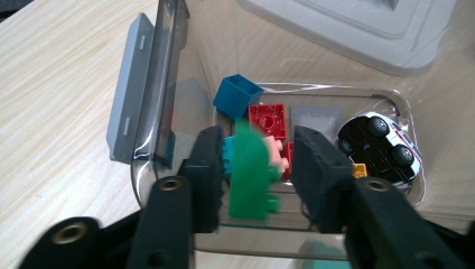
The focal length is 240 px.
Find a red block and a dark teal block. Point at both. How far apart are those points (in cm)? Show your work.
Red block: pixel (268, 120), depth ~ 21.3 cm
Dark teal block: pixel (238, 96), depth ~ 21.5 cm
Difference in the image plane ~ 3.4 cm
Depth difference = 21.5 - 21.3 = 0.2 cm
Distance = sqrt(difference in the image plane**2 + depth difference**2) = sqrt(3.4**2 + 0.2**2) = 3.4 cm
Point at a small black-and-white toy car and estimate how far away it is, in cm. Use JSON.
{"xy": [379, 145], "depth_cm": 19.5}
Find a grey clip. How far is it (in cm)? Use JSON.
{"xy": [129, 103], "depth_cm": 12.9}
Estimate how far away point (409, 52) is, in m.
0.26
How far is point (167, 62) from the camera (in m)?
0.12
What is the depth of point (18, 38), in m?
0.28
